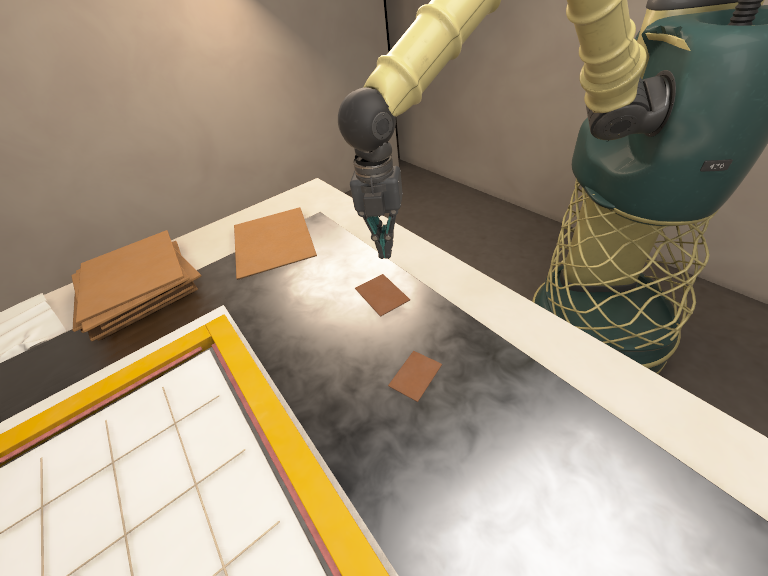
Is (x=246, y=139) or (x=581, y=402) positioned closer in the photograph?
(x=581, y=402)

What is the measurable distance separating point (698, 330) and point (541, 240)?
2.930 ft

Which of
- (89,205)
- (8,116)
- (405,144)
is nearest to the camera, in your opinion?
(8,116)

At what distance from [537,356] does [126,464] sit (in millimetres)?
809

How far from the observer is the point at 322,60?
2362 millimetres

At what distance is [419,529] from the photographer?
1.741 ft

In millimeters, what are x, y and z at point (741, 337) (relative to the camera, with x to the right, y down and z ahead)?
(1563, 216, 1554)

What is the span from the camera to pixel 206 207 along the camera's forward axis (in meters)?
2.359

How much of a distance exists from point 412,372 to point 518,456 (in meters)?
0.240

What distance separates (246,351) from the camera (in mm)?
780

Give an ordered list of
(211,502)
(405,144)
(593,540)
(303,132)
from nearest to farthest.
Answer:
(593,540)
(211,502)
(303,132)
(405,144)

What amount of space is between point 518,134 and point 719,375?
1.633 m

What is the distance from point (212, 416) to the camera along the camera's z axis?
0.692 meters

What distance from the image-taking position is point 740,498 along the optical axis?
522 mm

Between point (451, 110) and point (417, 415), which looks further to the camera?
point (451, 110)

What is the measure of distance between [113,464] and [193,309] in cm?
41.1

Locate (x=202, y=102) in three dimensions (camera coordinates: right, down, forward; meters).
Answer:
(-1.054, -1.077, 2.064)

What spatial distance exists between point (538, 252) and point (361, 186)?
1825mm

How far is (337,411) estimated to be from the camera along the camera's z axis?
27.06 inches

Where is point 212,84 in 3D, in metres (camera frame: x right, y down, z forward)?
(-0.990, -1.175, 2.052)

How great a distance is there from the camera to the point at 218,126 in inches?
85.59

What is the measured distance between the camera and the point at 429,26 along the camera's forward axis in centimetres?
49.7

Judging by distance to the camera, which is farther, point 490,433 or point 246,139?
point 246,139
